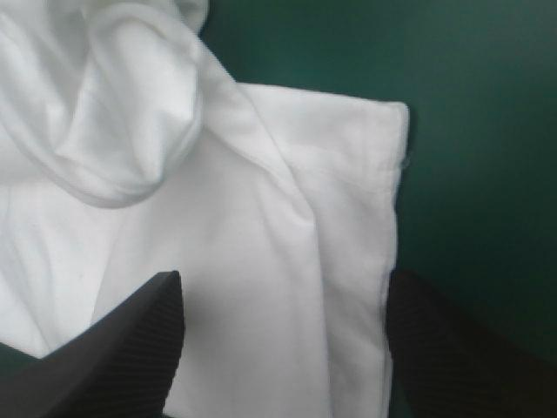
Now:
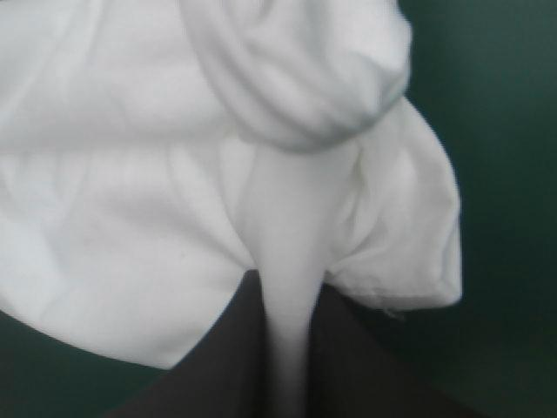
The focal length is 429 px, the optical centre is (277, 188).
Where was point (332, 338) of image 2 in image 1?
on the gripper
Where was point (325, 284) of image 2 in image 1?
on the gripper
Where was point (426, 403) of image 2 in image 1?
on the gripper
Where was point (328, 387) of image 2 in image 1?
on the gripper
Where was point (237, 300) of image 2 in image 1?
on the gripper
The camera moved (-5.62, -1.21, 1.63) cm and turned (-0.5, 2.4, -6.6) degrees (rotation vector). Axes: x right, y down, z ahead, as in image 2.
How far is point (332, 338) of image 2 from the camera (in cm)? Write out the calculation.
Same point in image 1: it moves with the camera, so can't triangulate
Estimated depth ≈ 8.3 cm
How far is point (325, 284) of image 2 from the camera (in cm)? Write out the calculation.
Same point in image 1: it moves with the camera, so can't triangulate
Estimated depth ≈ 10.9 cm
